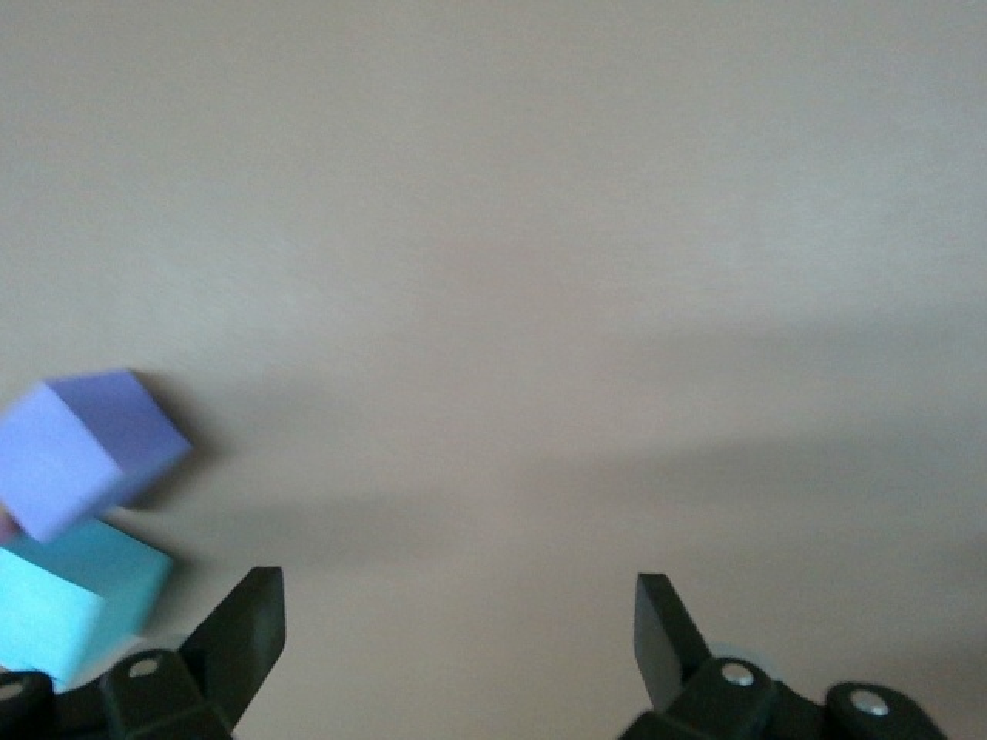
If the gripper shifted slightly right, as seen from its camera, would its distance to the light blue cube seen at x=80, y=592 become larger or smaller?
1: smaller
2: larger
2
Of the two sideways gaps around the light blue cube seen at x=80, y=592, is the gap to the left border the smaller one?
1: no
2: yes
2
